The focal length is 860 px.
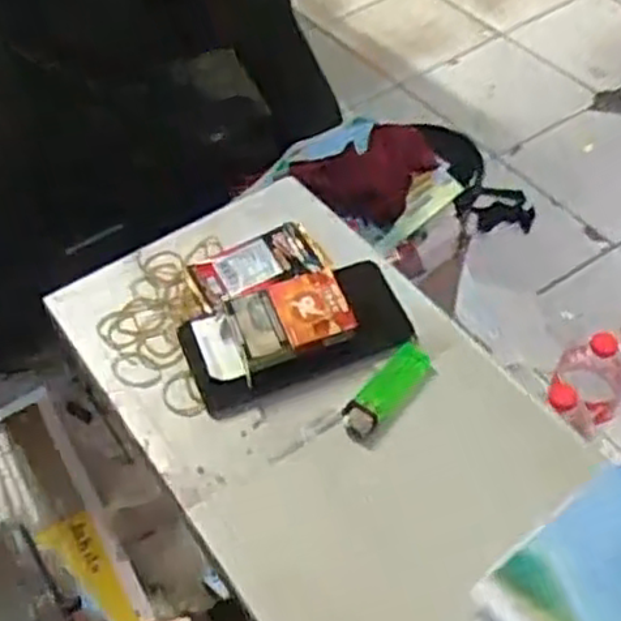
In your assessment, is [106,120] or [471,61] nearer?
[106,120]

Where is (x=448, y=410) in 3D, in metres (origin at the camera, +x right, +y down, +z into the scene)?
(0.093, 0.068, 0.602)

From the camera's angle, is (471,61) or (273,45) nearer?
(273,45)

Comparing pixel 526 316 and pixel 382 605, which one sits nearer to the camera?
pixel 382 605

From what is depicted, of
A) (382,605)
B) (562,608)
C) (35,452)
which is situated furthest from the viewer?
(35,452)

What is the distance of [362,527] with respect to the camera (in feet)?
1.81

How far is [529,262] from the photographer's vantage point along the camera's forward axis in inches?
59.23

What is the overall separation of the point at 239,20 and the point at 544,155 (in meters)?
0.66

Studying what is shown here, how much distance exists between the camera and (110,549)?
3.727ft

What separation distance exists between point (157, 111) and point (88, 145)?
0.493ft

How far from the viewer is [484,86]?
1806 mm

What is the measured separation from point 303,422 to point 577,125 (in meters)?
1.30

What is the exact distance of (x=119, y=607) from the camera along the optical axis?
1.10 meters

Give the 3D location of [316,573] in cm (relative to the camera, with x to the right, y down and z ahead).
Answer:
(0.3, 15.9, 53.4)

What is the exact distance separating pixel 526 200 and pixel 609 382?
58.4cm

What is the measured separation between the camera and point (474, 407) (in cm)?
60.5

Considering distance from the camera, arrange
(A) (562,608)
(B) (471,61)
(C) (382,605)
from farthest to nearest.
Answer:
(B) (471,61) > (C) (382,605) > (A) (562,608)

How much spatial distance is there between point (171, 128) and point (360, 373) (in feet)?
3.08

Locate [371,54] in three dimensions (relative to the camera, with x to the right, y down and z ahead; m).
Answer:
(0.133, -0.561, 1.875)

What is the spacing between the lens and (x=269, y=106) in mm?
1595

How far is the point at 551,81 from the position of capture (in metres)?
1.78

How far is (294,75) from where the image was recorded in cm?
157.2

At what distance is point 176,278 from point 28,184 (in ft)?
2.32
